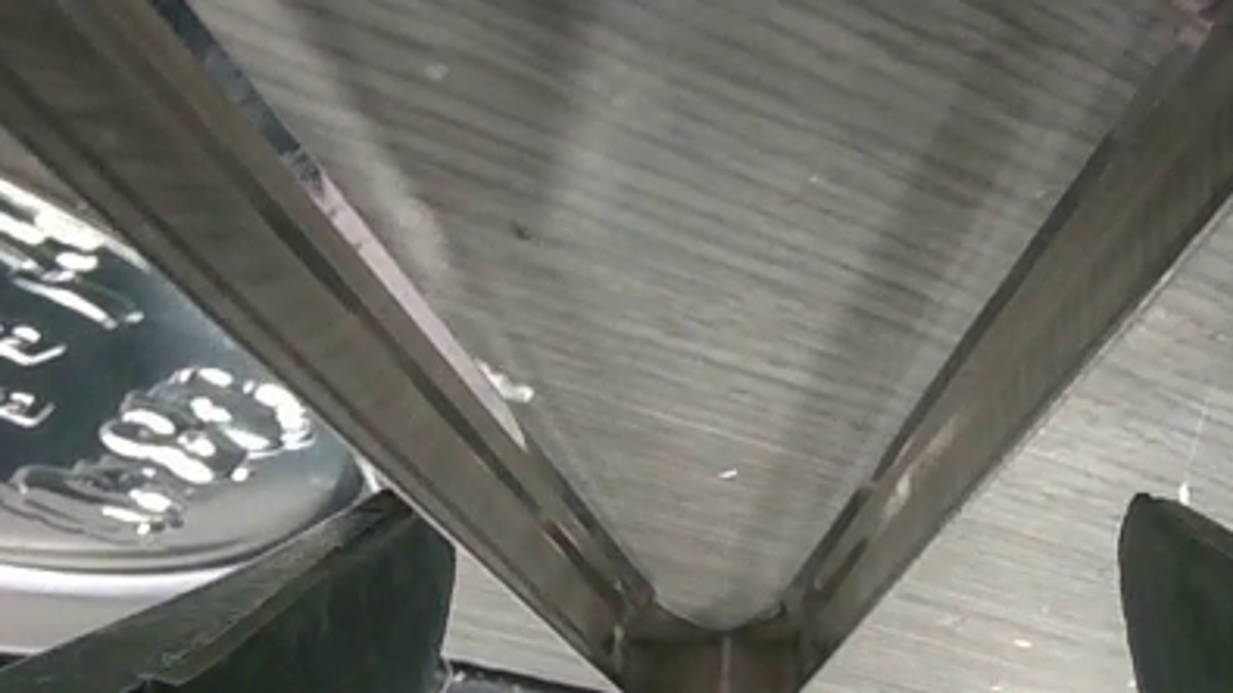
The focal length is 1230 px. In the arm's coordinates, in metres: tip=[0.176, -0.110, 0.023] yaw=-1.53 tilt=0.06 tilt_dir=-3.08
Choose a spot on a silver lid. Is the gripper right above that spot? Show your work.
Silver lid: pixel (32, 432)
Where the gripper would land: (784, 403)
Error right in the picture: about -0.105 m
Error up in the picture: about -0.012 m
Picture right, in the arm's axes = (cos(yaw), sin(yaw)) = (cos(-1.53), sin(-1.53)) = (0.041, -0.999)
Picture up, in the arm's axes = (-sin(yaw), cos(yaw)) = (0.999, 0.041)
Move = error right * picture right + error up * picture up = -0.105 * (0.041, -0.999) + (-0.012) * (0.999, 0.041) = (-0.016, 0.104) m
New position = tip + move = (0.176, -0.110) + (-0.016, 0.104) = (0.160, -0.006) m
Length of the move = sqrt((-0.016)^2 + 0.104^2) = 0.105 m
Lined up (within 0.02 m)? 0.105 >= 0.02, so no
